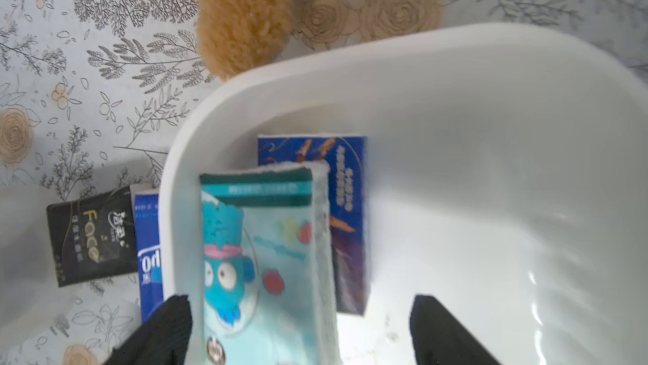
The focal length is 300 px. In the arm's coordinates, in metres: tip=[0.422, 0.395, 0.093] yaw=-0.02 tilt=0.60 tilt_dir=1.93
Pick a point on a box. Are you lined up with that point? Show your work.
Box: at (341, 150)
Spot straight below the gripper: (309, 299)
Offset right in the picture ≈ 0.009 m
Offset up in the picture ≈ 0.049 m
Picture right, in the arm's axes = (cos(yaw), sin(yaw)) = (cos(-0.02), sin(-0.02)) = (1.000, -0.020)
Picture up, in the arm's axes = (-sin(yaw), cos(yaw)) = (0.020, 1.000)
Move = offset right × picture right + offset up × picture up = 0.009 × (1.000, -0.020) + 0.049 × (0.020, 1.000) = (0.010, 0.049) m
Goal = tip + move = (0.422, 0.395) + (0.010, 0.049) = (0.432, 0.444) m
Length of the move = √(0.010² + 0.049²) = 0.050 m
Lined up (within 0.02 m)? 0.050 ≥ 0.02, so no
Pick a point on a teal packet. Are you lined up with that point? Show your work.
Teal packet: at (270, 318)
Spot straight below the gripper: (309, 299)
Offset right in the picture ≈ -0.014 m
Offset up in the picture ≈ -0.007 m
Picture right, in the arm's axes = (cos(yaw), sin(yaw)) = (cos(-0.02), sin(-0.02)) = (1.000, -0.020)
Picture up, in the arm's axes = (-sin(yaw), cos(yaw)) = (0.020, 1.000)
Move = offset right × picture right + offset up × picture up = -0.014 × (1.000, -0.020) + (-0.007) × (0.020, 1.000) = (-0.014, -0.007) m
Goal = tip + move = (0.422, 0.395) + (-0.014, -0.007) = (0.408, 0.388) m
Length of the move = √((-0.014)² + (-0.007)²) = 0.016 m
Lined up (within 0.02 m)? 0.016 < 0.02, so yes
